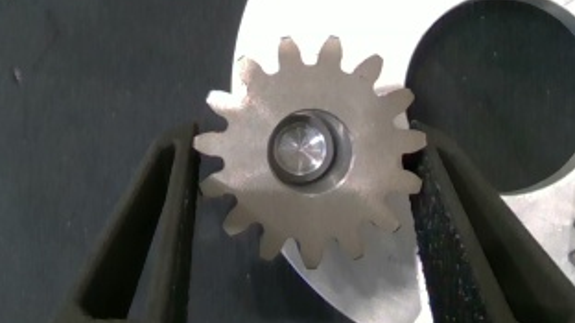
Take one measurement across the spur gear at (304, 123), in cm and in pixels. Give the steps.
True size: about 3.9 cm
Edge pixels: (287, 39), (329, 241)
Size in the image = sqrt((329 - 287)^2 + (241 - 39)^2) = 206 px
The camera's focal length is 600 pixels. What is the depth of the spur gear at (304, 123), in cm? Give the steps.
Distance = focal length * true size / size in the image = 600 * 3.9 / 206 = 11.4 cm
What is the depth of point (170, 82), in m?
0.160
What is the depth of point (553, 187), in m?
0.148
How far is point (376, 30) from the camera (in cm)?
15.1
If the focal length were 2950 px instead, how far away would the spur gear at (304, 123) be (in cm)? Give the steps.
Distance = focal length * true size / size in the image = 2950 * 3.9 / 206 = 55.8 cm
